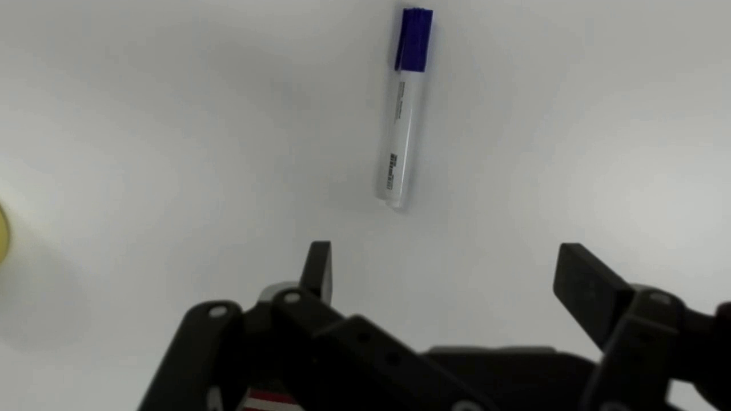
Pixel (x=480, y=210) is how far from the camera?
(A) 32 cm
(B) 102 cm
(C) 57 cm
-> A
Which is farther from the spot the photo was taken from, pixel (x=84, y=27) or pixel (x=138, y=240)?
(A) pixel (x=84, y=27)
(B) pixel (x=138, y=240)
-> B
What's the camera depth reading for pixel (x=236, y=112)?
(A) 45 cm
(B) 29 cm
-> B
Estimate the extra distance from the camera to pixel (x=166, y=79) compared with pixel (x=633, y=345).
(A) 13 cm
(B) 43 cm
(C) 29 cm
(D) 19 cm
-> D
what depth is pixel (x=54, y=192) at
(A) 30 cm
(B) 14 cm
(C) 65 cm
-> A
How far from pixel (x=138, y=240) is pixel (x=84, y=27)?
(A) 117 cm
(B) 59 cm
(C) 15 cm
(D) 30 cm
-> C
